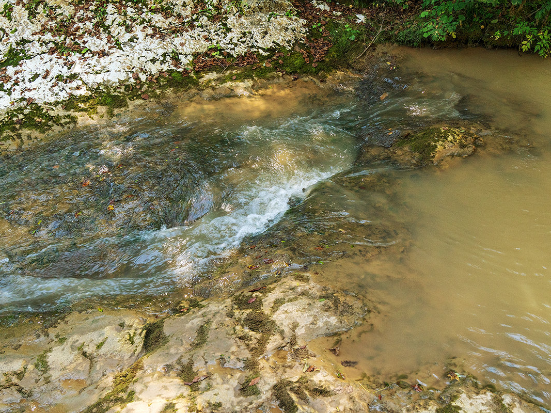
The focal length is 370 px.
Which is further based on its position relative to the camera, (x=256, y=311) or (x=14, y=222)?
(x=14, y=222)

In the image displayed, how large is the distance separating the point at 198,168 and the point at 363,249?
2.97 metres

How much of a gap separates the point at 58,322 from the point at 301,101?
5887 mm

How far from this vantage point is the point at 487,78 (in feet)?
24.9

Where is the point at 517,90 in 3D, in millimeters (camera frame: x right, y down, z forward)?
(4538, -2174, 7094)

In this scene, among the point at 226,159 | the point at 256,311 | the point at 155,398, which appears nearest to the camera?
the point at 155,398

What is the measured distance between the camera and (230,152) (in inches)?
249

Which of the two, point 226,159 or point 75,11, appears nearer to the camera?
point 226,159

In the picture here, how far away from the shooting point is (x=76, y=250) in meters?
4.73

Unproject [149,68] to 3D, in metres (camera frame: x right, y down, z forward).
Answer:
(-2.62, -2.87, 7.65)

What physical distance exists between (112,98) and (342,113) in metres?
4.52

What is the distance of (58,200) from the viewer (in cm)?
539

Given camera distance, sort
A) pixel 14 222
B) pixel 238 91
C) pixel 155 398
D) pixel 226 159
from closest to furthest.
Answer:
pixel 155 398, pixel 14 222, pixel 226 159, pixel 238 91

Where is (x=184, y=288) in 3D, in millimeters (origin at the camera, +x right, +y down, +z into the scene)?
(-1040, 935, 4220)

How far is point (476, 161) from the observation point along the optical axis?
5651mm

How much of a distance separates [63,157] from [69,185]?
31.6 inches

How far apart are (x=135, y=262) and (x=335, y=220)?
260 cm

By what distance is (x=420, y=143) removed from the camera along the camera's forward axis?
5945 mm

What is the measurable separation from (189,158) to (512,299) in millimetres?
4771

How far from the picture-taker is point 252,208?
5.40 metres

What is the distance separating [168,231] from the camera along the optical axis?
5038 mm

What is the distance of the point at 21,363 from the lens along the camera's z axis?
3249 millimetres
